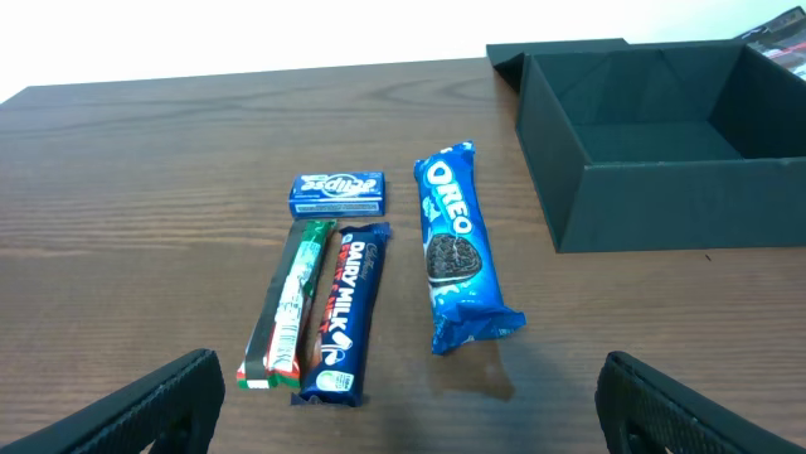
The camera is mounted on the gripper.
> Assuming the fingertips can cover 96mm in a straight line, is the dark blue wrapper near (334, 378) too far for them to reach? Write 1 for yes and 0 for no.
1
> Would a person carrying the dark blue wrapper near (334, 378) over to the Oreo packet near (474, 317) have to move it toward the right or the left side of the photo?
Right.
